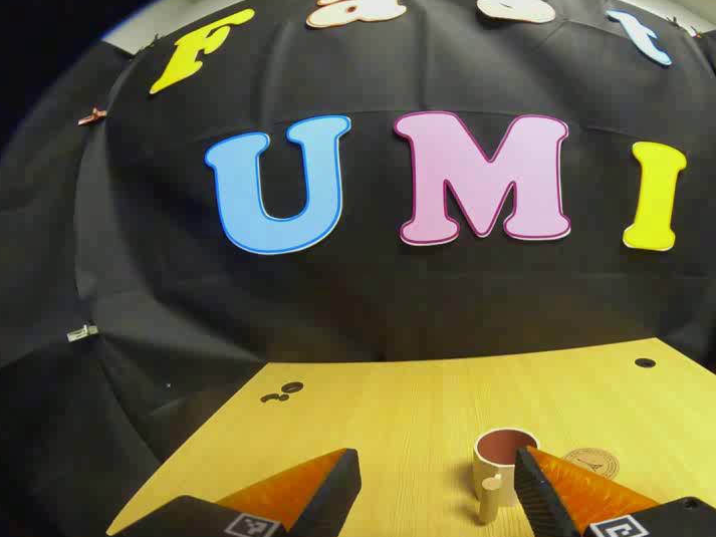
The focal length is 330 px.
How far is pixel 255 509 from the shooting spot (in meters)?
0.078

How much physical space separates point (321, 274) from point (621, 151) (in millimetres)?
721

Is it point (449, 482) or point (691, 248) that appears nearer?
point (449, 482)

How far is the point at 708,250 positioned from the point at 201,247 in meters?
1.293

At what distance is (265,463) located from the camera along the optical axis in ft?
1.367

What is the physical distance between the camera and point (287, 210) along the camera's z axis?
2.141 feet

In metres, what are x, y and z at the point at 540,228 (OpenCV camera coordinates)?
(0.362, -0.104, 0.574)

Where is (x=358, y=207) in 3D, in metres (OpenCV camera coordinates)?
(-0.004, -0.139, 0.636)

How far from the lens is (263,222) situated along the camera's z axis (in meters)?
0.669

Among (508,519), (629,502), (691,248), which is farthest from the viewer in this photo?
(691,248)

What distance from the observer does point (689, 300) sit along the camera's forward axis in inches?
20.15

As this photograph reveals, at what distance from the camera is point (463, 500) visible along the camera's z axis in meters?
0.285

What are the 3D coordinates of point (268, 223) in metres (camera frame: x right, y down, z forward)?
(-0.193, -0.111, 0.667)

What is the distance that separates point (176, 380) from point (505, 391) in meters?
0.804

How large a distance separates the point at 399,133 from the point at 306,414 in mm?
629

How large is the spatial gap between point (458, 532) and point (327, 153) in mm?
719

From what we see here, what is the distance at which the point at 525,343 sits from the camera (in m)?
0.650

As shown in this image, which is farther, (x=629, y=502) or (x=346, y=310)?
(x=346, y=310)

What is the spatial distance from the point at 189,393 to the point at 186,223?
48.4 cm

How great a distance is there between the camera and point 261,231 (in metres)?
0.676

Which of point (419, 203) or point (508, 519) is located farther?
point (419, 203)

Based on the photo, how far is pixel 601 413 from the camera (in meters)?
0.373

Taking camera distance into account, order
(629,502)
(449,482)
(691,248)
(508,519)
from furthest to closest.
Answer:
1. (691,248)
2. (449,482)
3. (508,519)
4. (629,502)
